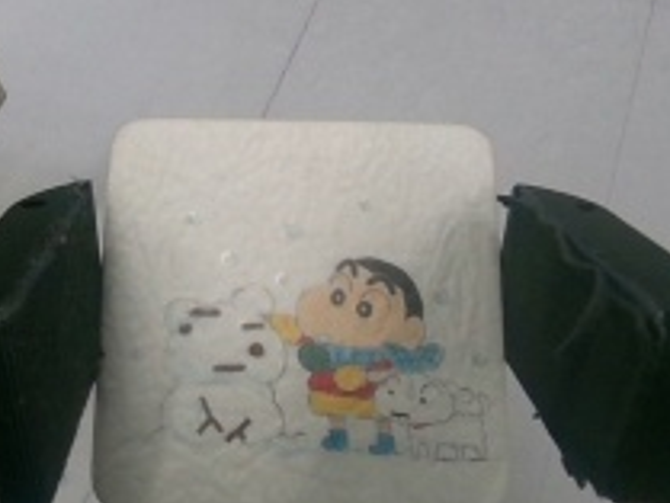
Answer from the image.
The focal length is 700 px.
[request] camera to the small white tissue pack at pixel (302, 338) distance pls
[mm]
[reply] Around 87 mm.
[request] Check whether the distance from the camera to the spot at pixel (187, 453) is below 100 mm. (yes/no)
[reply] yes
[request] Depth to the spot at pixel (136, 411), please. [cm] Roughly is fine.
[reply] 8 cm, roughly.
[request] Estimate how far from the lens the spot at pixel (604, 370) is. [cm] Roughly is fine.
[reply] 8 cm from the camera.
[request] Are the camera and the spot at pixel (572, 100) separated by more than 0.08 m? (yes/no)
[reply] yes
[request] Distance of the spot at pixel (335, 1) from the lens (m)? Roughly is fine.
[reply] Around 0.21 m.
